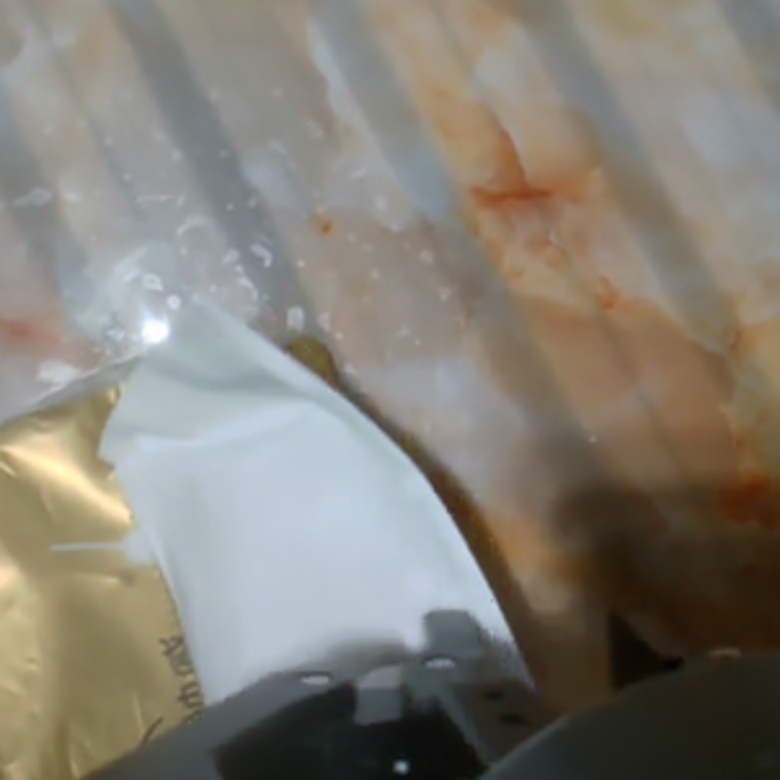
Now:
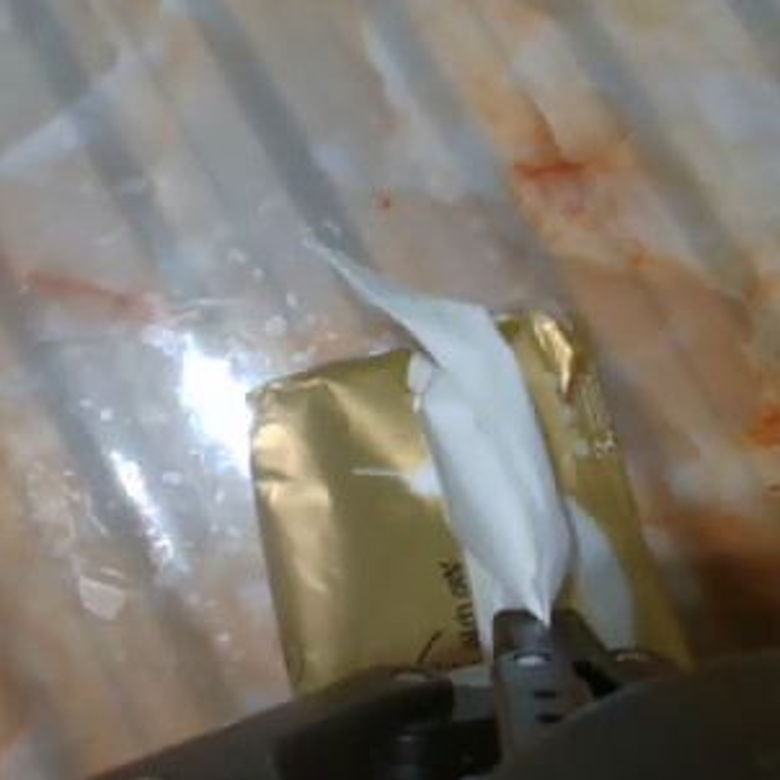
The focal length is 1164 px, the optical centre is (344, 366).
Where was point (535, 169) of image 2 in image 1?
[496, 194]
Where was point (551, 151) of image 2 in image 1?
[514, 174]
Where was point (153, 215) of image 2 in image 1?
[57, 232]
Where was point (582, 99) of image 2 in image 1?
[552, 116]
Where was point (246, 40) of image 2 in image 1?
[170, 32]
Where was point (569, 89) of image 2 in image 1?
[538, 104]
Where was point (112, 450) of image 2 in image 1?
hidden
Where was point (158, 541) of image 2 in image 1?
hidden
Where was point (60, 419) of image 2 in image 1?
out of view
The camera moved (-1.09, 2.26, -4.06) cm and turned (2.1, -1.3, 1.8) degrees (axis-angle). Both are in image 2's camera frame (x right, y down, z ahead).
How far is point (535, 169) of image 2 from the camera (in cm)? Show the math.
Match in image 1: (496, 194)
Lens distortion: small
With the camera's turn undone = (496, 194) rotated by (-2.1, 1.3, -1.8) degrees = (517, 232)
Parallax in y = 232 - 169 = 63 px
Pixels from centre = 232 - 366 = -134 px
Depth = (focal length × move down - pixels from centre × move ahead) / parallax = (1164 × 2.26 - (-134) × (-4.06)) / 63 = (2630.64 - 544.04) / 63 = 2086.6 / 63 = 33.1 cm
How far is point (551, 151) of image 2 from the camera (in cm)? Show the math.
Match in image 1: (514, 174)
Lens distortion: small
With the camera's turn undone = (514, 174) rotated by (-2.1, 1.3, -1.8) degrees = (535, 211)
Parallax in y = 211 - 151 = 60 px
Pixels from centre = 211 - 366 = -155 px
Depth = (focal length × move down - pixels from centre × move ahead) / parallax = (1164 × 2.26 - (-155) × (-4.06)) / 60 = (2630.64 - 629.3) / 60 = 2001.34 / 60 = 33.4 cm
